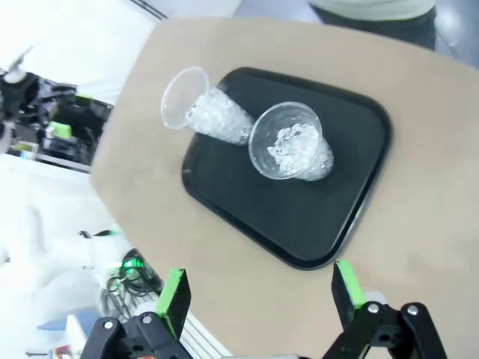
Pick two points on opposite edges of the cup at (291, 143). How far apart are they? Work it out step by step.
True size ≈ 8.8 cm
Opposite edges: (291, 102), (291, 177)
Size in the image = 177 - 102 = 75 px
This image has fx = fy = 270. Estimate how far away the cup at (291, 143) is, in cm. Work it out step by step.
Depth = focal length * true size / size in the image = 270 * 8.8 / 75 = 31.7 cm
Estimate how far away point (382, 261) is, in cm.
30.4
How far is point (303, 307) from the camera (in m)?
0.36
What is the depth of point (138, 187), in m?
0.62
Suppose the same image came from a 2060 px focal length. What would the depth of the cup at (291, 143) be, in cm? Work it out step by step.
Depth = focal length * true size / size in the image = 2060 * 8.8 / 75 = 241.7 cm
